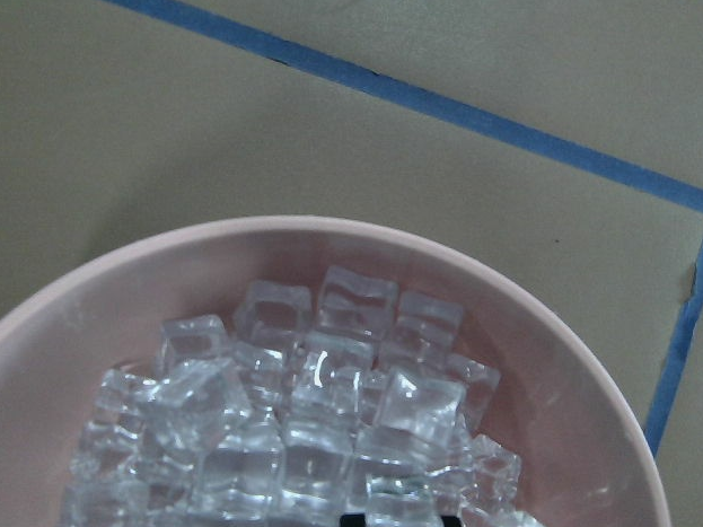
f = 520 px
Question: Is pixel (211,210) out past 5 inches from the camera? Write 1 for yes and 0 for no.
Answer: 1

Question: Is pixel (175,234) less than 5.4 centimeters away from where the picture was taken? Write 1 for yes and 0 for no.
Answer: 0

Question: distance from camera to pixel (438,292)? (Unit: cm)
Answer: I'd say 15.9 centimeters.

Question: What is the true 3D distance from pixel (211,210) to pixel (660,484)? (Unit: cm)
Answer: Around 18.2 centimeters.

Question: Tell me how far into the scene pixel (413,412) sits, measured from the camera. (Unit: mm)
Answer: About 166 millimeters.

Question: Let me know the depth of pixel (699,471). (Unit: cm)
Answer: About 24.1 centimeters from the camera.

